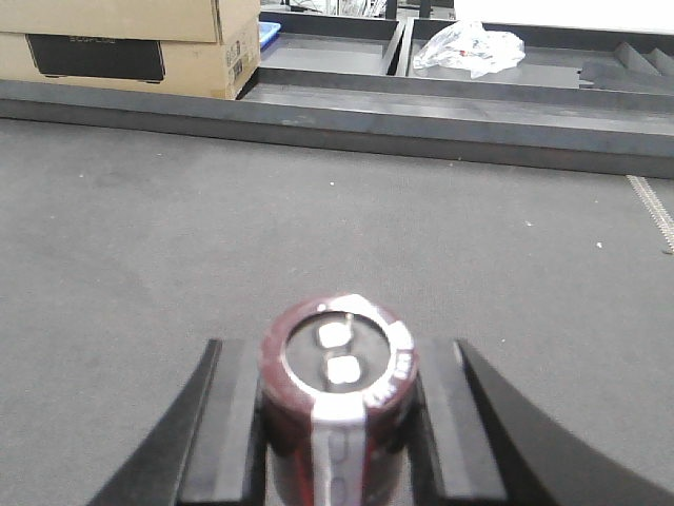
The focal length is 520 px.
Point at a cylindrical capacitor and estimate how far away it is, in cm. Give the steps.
Position in the image: (338, 357)
Edge pixels: (263, 400), (411, 400)
Span in pixels = 411 - 263 = 148 px
True span ≈ 2.6 cm
Distance from the camera = focal length * true span / span in pixels = 520 * 2.6 / 148 = 9.1 cm
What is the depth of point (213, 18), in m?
0.879
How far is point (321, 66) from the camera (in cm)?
163.0
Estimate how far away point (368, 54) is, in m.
1.748
